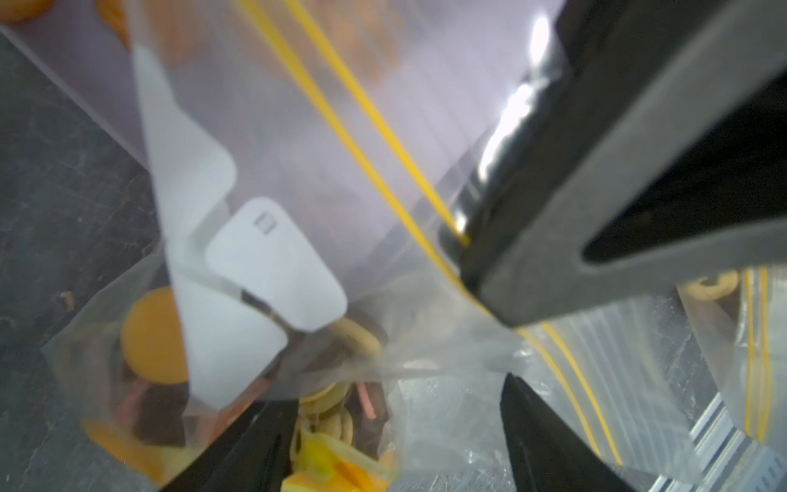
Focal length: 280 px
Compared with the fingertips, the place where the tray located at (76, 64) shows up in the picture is higher.
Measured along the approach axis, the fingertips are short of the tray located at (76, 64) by 7.6 cm.
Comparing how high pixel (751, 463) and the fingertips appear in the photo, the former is lower.
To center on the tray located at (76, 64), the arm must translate left.
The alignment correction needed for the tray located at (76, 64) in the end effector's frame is 14.0 cm to the left and 9.7 cm up.
